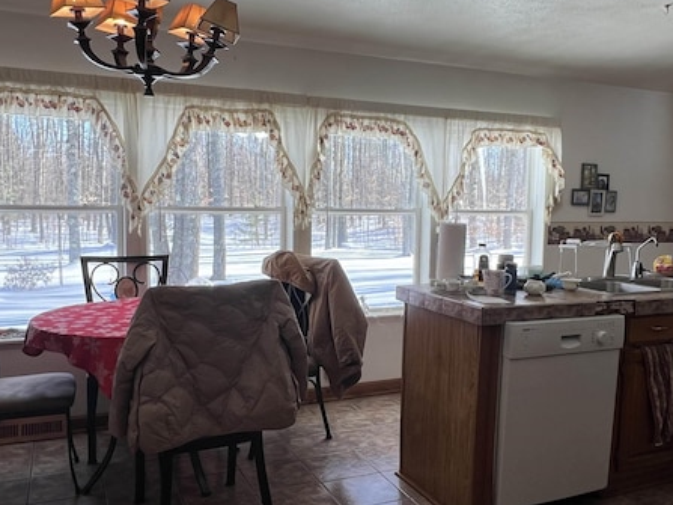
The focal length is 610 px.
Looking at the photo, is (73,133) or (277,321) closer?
(277,321)

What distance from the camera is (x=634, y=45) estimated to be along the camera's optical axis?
402 centimetres

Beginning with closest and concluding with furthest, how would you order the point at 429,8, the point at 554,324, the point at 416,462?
the point at 554,324
the point at 416,462
the point at 429,8

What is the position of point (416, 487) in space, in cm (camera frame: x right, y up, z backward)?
(37, -108, -278)

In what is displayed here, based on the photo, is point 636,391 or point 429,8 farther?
point 429,8

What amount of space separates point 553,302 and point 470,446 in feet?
2.19

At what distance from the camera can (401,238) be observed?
4398mm

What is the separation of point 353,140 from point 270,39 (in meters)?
0.83

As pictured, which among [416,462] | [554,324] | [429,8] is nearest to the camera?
[554,324]

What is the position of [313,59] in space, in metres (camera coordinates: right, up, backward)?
(-0.14, 1.26, -4.01)

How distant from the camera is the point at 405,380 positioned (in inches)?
112

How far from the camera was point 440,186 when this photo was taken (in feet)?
14.2

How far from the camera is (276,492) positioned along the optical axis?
2797 millimetres

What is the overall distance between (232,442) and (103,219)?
1.87 metres

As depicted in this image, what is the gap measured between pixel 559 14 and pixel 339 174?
66.1 inches

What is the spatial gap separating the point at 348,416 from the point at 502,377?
1.67 m

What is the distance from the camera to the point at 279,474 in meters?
2.99

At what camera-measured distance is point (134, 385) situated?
2.22 meters

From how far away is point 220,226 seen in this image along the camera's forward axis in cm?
393

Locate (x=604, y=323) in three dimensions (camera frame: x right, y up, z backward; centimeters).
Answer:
(111, -29, -244)

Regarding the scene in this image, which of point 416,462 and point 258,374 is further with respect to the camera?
point 416,462

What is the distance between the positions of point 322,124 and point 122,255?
1.48 metres

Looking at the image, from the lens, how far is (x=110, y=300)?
3.50 meters
